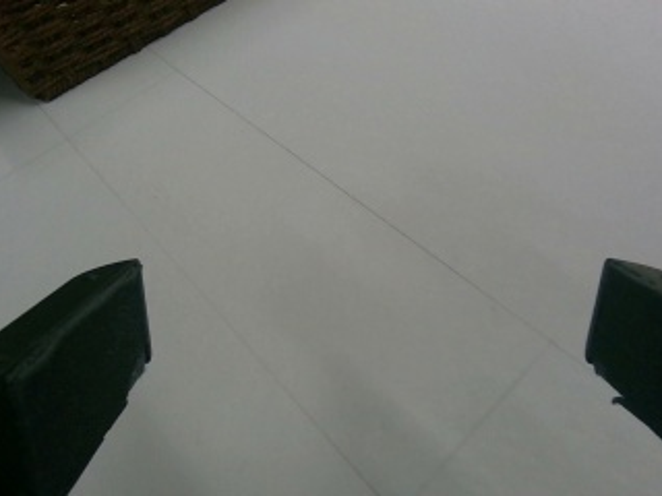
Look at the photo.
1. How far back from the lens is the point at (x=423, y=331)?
197mm.
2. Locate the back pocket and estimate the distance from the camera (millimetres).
Not in frame.
